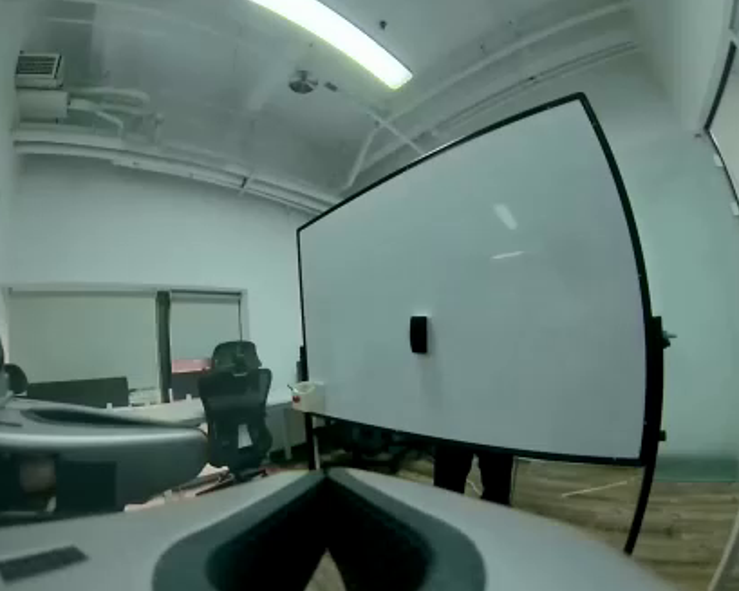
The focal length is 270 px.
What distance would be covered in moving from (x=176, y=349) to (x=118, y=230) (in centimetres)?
120.8

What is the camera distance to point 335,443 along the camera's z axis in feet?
7.615

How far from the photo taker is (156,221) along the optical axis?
6.655ft

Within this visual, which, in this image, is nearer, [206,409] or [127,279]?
[206,409]

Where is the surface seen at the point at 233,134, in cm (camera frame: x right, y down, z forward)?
(-129.4, -168.2, 240.0)

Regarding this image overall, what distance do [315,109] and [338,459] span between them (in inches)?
134.04

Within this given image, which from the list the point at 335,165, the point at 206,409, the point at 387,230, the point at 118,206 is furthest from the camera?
the point at 335,165

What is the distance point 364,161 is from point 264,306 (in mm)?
2048

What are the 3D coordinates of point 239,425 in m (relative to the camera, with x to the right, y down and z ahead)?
(-0.832, 0.841, 1.507)

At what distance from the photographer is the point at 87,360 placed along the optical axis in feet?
4.792

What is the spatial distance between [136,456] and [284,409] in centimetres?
281.8

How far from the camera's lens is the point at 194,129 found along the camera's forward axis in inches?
82.75

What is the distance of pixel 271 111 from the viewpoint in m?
2.310

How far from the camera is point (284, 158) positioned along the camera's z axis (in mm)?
2822

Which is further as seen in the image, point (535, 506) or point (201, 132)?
point (201, 132)

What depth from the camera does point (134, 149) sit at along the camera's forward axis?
1.577 metres

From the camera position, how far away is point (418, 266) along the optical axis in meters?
0.825

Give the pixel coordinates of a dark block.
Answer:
(420, 335)
